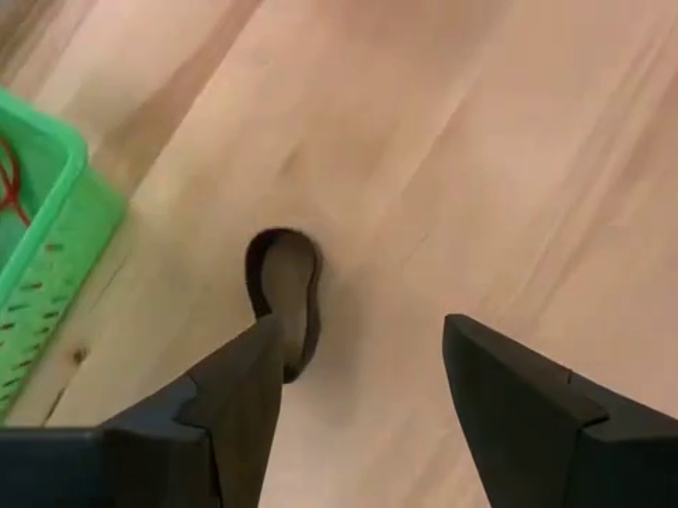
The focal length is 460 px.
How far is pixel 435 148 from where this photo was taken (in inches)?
6.86

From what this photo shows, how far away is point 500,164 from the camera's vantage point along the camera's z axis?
0.173 metres

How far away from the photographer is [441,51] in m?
0.176

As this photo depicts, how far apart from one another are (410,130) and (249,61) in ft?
0.224

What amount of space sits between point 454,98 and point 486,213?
4.6 centimetres

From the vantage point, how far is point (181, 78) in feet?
0.585

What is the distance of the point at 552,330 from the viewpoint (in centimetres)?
16.9

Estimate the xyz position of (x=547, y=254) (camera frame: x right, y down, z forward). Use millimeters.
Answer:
(77, 0, 171)

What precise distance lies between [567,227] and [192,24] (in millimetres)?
164

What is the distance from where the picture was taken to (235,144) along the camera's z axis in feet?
0.578

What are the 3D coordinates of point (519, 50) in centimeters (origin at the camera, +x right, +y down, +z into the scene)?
(6.9, -7.8, 17.6)

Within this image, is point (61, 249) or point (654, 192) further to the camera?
point (654, 192)

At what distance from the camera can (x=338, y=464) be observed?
168 mm

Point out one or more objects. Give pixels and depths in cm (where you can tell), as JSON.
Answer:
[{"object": "black rubber band", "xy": [284, 299]}, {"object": "green basket", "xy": [12, 305], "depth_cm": 13.2}]

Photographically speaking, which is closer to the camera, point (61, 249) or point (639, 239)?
point (61, 249)

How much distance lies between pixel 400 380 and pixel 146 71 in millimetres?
155

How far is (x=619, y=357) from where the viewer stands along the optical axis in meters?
0.168

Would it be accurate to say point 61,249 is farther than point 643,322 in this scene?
No
